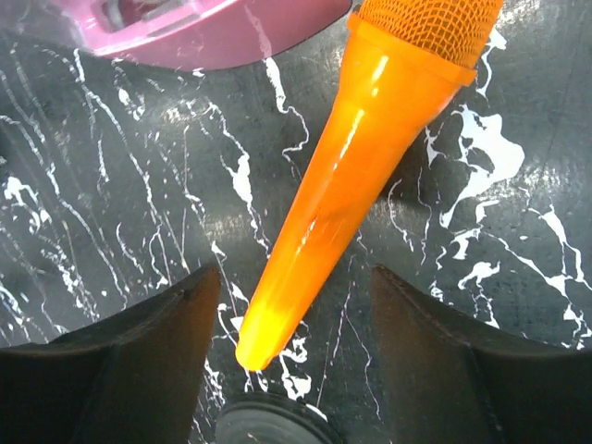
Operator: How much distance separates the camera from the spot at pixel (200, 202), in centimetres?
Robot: 22.2 centimetres
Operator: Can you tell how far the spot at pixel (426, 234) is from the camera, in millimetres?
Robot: 187 millimetres
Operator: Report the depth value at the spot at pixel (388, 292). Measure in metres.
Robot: 0.118 metres
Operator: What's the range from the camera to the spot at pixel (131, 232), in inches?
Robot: 9.9 inches
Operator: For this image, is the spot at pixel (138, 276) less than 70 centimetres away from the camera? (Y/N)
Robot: Y
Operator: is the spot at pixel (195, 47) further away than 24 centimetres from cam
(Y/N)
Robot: N
